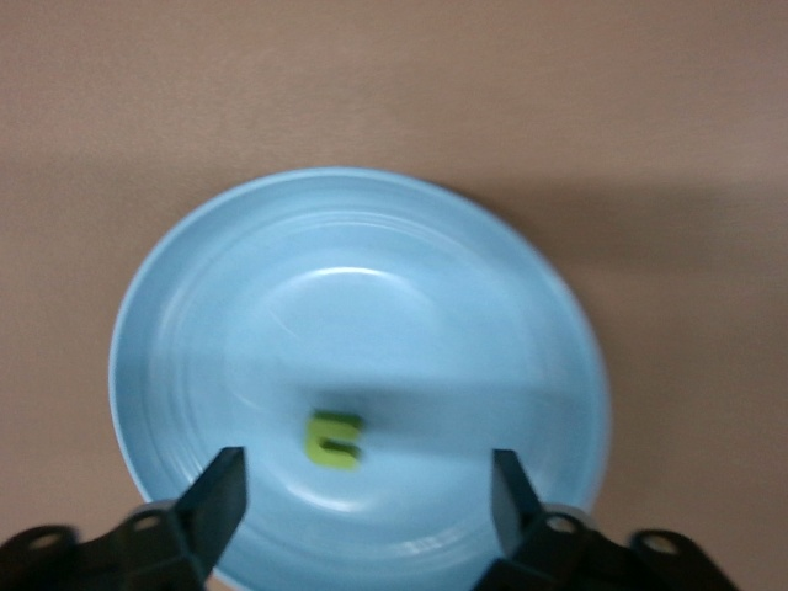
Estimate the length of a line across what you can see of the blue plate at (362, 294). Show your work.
Actual size ~ 19.4 cm
Opposite edges: (110, 379), (603, 379)
Size in the image = 603 - 110 = 493 px
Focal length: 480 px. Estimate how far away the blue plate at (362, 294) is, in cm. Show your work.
Depth = focal length * actual size / size in the image = 480 * 19.4 / 493 = 18.9 cm
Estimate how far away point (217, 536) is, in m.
0.129
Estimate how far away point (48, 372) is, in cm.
23.0
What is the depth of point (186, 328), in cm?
20.6
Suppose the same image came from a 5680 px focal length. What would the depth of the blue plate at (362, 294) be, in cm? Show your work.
Depth = focal length * actual size / size in the image = 5680 * 19.4 / 493 = 223.5 cm
